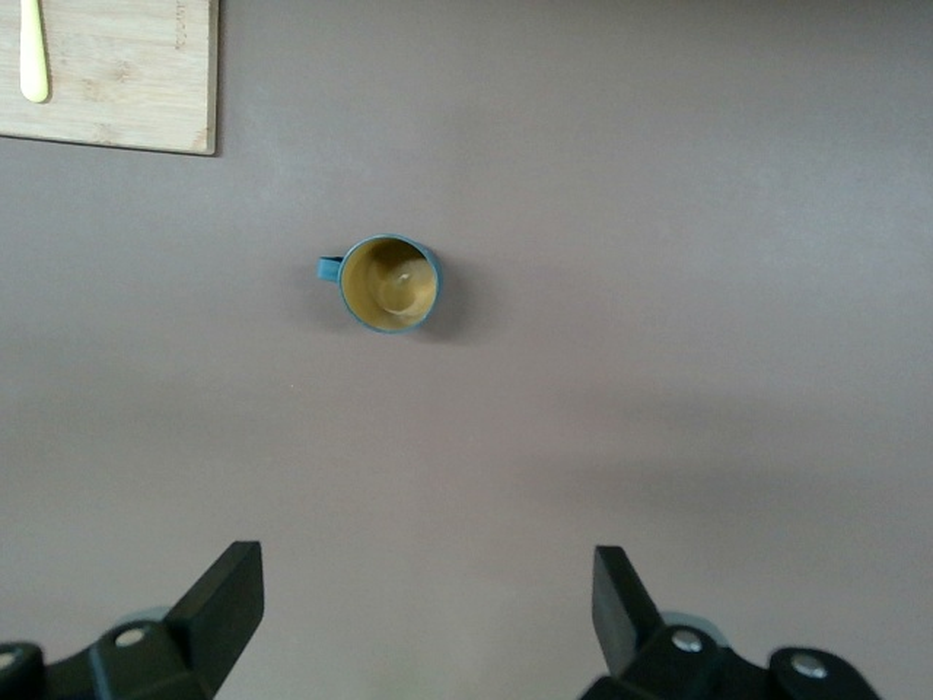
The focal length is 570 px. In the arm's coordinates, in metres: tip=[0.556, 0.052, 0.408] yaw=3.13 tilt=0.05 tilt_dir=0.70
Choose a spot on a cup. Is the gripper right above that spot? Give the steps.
Cup: at (387, 276)
Where the gripper would land: (471, 350)
Error right in the picture ≈ -0.082 m
Error up in the picture ≈ 0.075 m
Picture right, in the arm's axes = (cos(yaw), sin(yaw)) = (cos(3.13), sin(3.13)) = (-1.000, 0.012)
Picture up, in the arm's axes = (-sin(yaw), cos(yaw)) = (-0.012, -1.000)
Move = error right × picture right + error up × picture up = -0.082 × (-1.000, 0.012) + 0.075 × (-0.012, -1.000) = (0.081, -0.076) m
New position = tip + move = (0.556, 0.052) + (0.081, -0.076) = (0.637, -0.024) m
Distance to move = √(0.081² + (-0.076)²) = 0.111 m
Lined up (within 0.02 m)? 0.111 ≥ 0.02, so no
